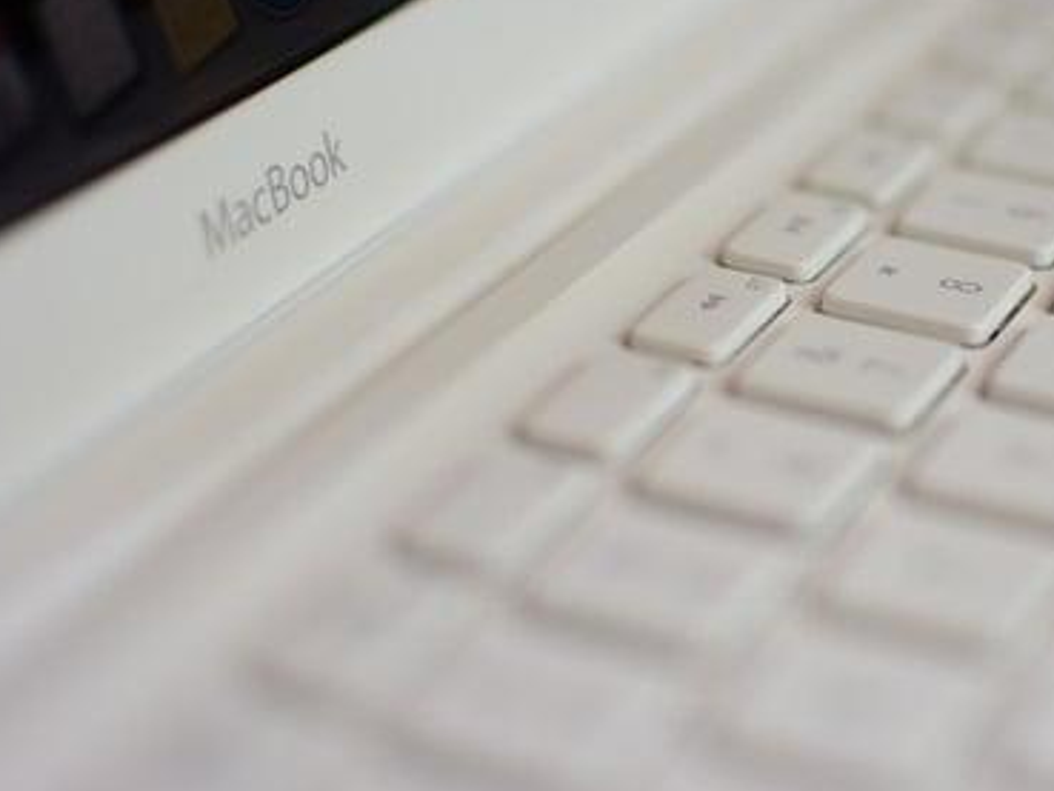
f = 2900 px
[INFO] Distance (the macbook text logo at [269, 198], the white keyboard key at [544, 712]): 4.8 cm
[INFO] line length the spot at [164, 272] to the spot at [855, 681]: 5.4 cm
[INFO] deeper object, the macbook text logo vs the white keyboard key at [544, 712]: The macbook text logo
[INFO] the spot at [855, 681] z-depth: 16.0 cm
[INFO] depth at the spot at [164, 272]: 18.4 cm
[INFO] camera range to the spot at [67, 478]: 17.5 cm
[INFO] camera range to the spot at [147, 167]: 18.3 cm
